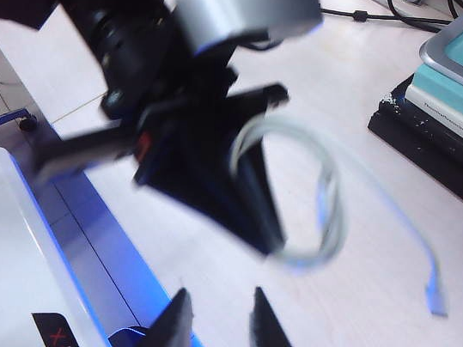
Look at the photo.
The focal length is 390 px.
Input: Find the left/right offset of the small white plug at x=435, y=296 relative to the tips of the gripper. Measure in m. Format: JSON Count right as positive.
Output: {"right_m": 0.181}
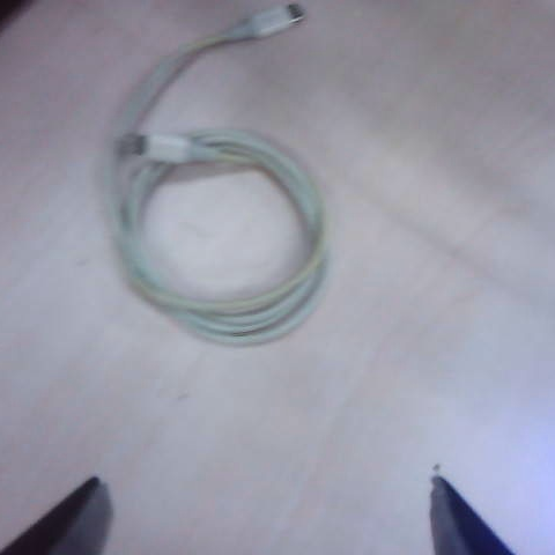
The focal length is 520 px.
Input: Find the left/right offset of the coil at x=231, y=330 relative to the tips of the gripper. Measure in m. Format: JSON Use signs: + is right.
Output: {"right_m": -0.024}
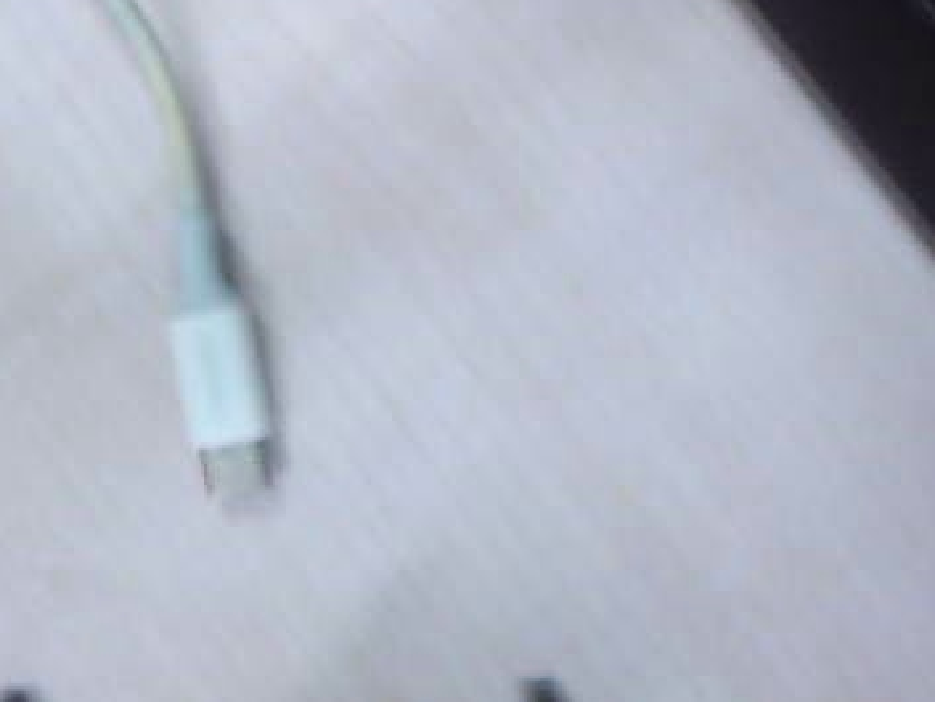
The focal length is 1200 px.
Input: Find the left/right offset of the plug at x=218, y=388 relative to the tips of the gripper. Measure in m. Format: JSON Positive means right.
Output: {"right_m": -0.016}
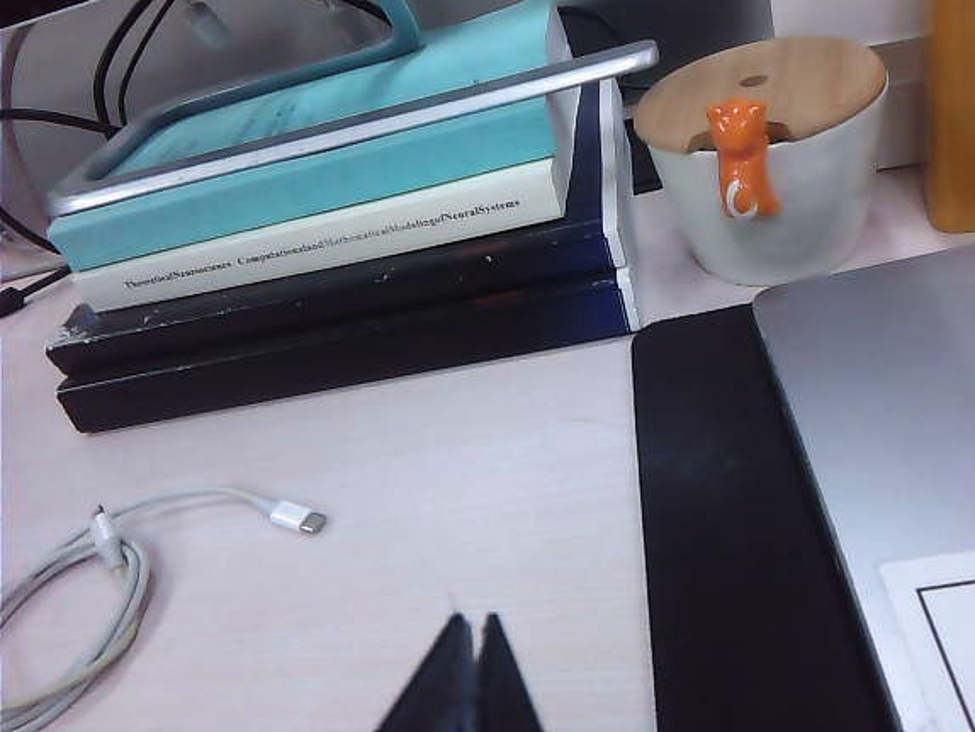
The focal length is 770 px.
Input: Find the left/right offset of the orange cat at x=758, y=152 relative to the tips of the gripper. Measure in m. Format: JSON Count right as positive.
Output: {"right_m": 0.081}
